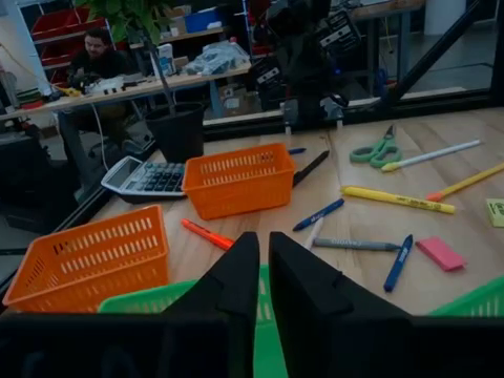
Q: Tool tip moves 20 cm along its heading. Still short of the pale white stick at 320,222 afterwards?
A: Yes
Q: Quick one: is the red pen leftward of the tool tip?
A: Yes
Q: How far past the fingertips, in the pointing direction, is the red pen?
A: 27.6 cm
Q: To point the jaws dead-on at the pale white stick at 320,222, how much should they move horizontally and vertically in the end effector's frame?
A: 9.2 cm to the right, 12.3 cm down
